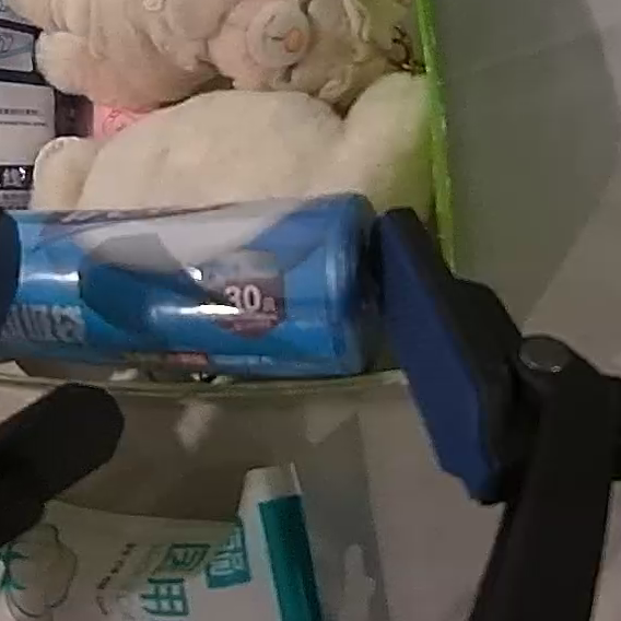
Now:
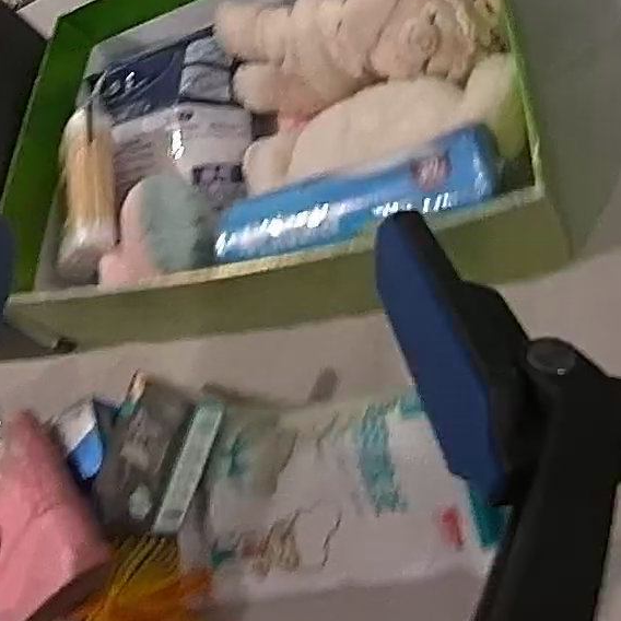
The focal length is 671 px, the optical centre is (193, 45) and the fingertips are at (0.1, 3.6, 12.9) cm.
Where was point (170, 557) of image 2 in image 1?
out of view
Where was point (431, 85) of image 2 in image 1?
[293, 108]
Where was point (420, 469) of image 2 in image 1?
out of view
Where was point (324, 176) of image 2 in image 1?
[122, 222]
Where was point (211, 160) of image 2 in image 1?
out of view
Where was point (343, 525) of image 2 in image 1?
out of view
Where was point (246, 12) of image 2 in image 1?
out of view
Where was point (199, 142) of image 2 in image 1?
out of view
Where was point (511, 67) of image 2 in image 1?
[419, 94]
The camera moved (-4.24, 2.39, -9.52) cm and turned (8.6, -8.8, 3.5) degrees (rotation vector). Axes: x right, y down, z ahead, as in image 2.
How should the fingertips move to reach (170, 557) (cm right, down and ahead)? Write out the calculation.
Same point in image 1: out of view, so can't triangulate
Estimated depth ≈ 22.6 cm
Right of the camera ≈ -1.0 cm
Down from the camera ≈ 22.0 cm
Offset = (right, down, depth) − fingertips = (-1.0, 22.0, 22.6) − (0.1, 3.6, 12.9) = (-1.1, 18.4, 9.7) cm
Would closing now pinch that exact spot? no
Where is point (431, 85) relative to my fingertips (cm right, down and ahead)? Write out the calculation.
Same point in image 1: (293, 108)
Lens distortion: small
Without the rotation = (293, 108) rotated by (-8.6, 8.8, -3.5) degrees = (413, 206)
Parallax in y = 206 − 85 = 121 px
Pixels from centre = 206 − 45 = 161 px
Depth = (focal length × move down − pixels from centre × move ahead) ÷ parallax = (671 × 2.39 − 161 × (-9.52)) ÷ 121 = (1603.69 − (-1532.72)) ÷ 121 = 3136.41 ÷ 121 = 25.9 cm
Right of the camera ≈ 9.6 cm
Down from the camera ≈ 1.6 cm
Offset = (right, down, depth) − fingertips = (9.6, 1.6, 25.9) − (0.1, 3.6, 12.9) = (9.5, -2.0, 13.0) cm
Would closing now pinch that exact spot? no
